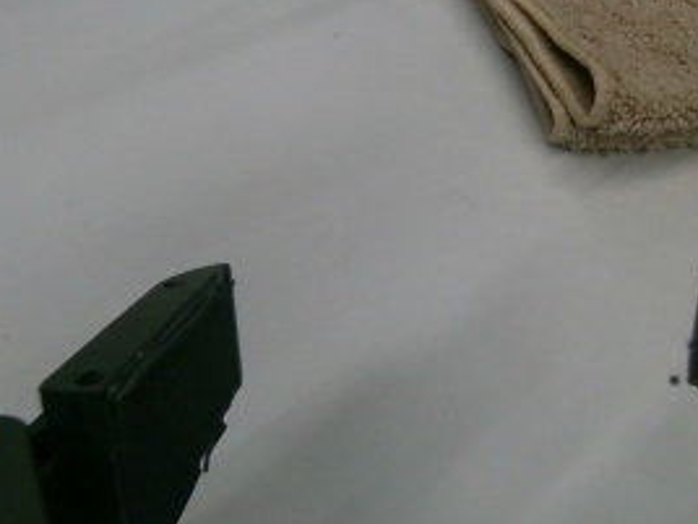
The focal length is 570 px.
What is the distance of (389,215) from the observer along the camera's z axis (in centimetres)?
16.9

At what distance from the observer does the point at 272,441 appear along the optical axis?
0.436 feet

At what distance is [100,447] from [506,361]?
0.339ft

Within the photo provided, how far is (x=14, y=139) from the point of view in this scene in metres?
0.185

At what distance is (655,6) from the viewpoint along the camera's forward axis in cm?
20.3

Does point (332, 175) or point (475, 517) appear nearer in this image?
point (475, 517)

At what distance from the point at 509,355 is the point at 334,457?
0.051m

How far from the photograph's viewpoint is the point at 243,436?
0.134 meters

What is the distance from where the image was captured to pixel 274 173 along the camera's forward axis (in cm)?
17.8

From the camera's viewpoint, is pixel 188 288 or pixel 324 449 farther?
pixel 324 449

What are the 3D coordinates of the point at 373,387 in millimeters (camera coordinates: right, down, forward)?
(6, 31, 140)

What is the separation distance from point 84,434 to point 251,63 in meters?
0.167

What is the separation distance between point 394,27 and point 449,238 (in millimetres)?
102

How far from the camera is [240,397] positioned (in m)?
0.139

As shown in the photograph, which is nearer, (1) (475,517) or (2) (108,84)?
(1) (475,517)

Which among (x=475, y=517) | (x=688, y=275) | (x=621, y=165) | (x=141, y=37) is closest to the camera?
(x=475, y=517)

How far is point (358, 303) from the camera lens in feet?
0.502

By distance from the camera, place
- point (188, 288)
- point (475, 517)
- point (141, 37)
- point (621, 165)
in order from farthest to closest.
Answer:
point (141, 37) > point (621, 165) > point (475, 517) > point (188, 288)

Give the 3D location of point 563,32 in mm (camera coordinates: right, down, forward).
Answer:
(74, -79, 188)

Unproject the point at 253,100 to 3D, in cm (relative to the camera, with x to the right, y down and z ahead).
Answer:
(-3.2, -5.5, 19.6)

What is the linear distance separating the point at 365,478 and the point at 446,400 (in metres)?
0.027

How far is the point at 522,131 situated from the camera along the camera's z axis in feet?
0.622

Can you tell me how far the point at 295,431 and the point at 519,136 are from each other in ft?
0.397
